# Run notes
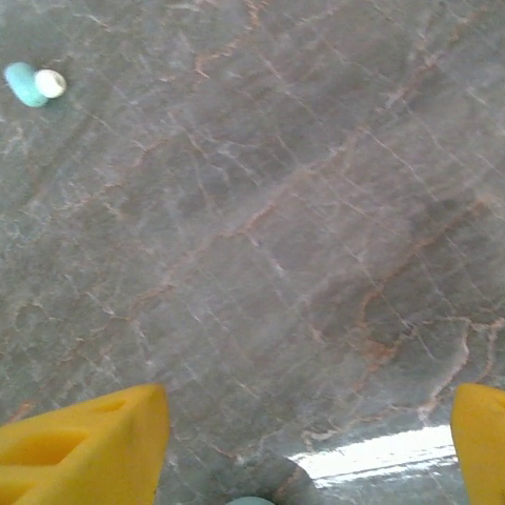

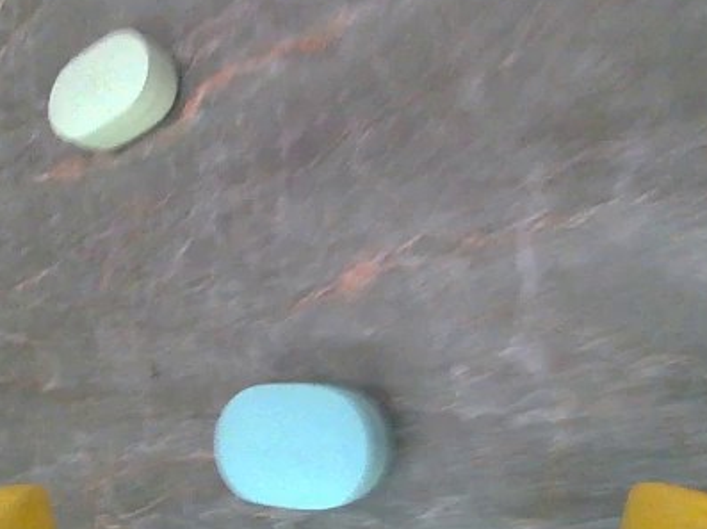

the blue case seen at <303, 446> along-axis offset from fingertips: 0.108 m
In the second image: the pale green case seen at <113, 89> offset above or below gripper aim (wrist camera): up by 0.007 m
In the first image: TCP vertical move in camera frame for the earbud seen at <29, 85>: up
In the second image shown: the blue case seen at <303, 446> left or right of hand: left
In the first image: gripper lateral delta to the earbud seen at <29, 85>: left by 0.130 m
